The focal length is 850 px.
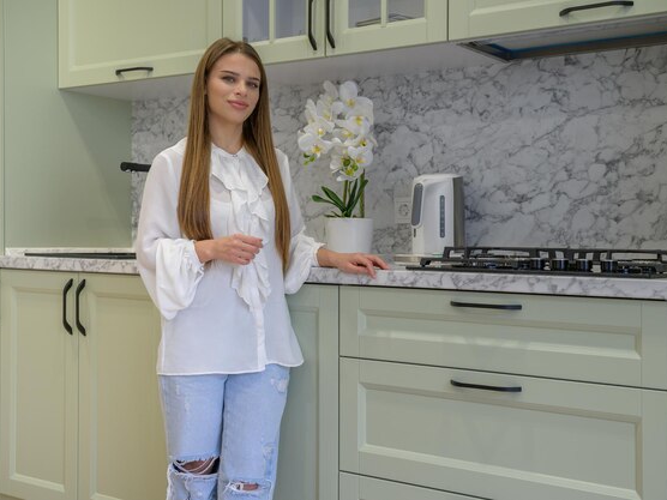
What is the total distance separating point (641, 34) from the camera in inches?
88.5

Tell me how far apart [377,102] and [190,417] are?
3.99 feet

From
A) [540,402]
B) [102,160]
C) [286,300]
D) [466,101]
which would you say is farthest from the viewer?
[102,160]

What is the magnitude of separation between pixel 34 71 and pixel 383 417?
1778 mm

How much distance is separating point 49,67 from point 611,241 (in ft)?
6.48

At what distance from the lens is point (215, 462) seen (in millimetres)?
2094

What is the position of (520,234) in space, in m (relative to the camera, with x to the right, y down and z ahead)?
(0.54, -0.05, 2.45)

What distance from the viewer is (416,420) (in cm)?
198

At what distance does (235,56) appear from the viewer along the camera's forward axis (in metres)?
2.02

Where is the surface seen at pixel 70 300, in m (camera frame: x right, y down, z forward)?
(-0.80, 0.15, 2.58)

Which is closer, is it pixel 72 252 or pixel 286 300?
pixel 286 300

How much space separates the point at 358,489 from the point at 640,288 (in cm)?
84

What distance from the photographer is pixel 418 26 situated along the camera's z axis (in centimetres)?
224

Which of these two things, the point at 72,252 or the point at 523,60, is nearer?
the point at 523,60

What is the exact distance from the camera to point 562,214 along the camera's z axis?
94.1 inches

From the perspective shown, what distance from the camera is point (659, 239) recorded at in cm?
226

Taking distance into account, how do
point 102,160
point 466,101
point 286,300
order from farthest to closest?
point 102,160, point 466,101, point 286,300

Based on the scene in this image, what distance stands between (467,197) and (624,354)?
36.0 inches

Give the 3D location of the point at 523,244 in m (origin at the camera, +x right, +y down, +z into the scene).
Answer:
(0.55, -0.02, 2.45)

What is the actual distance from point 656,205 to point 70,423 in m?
1.83

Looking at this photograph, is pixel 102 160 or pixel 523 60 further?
pixel 102 160

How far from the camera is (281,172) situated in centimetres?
218

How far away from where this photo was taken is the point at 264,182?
2.08 meters
